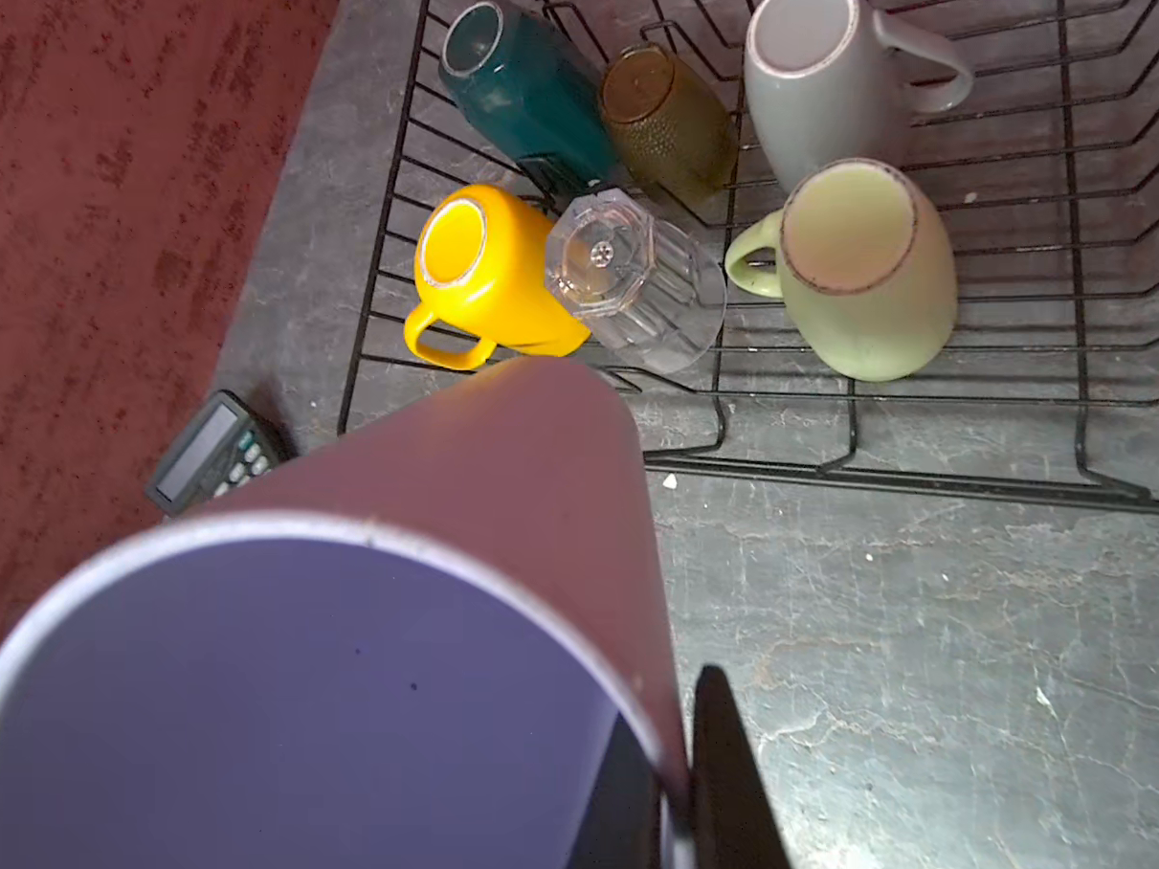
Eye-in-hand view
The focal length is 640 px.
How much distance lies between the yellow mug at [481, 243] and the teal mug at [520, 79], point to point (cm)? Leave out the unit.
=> 9.7
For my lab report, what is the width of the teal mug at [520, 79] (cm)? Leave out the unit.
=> 7.5
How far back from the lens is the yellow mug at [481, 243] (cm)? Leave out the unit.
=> 35.3
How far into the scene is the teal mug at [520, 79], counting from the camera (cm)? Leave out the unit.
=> 37.7
